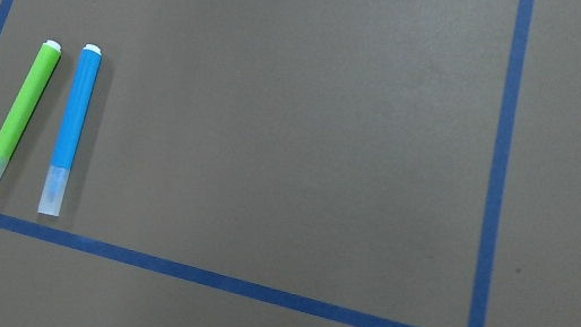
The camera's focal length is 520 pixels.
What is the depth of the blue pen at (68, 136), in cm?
36.0
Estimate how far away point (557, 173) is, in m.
0.33
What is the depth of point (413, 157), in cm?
34.0
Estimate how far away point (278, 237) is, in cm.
33.8
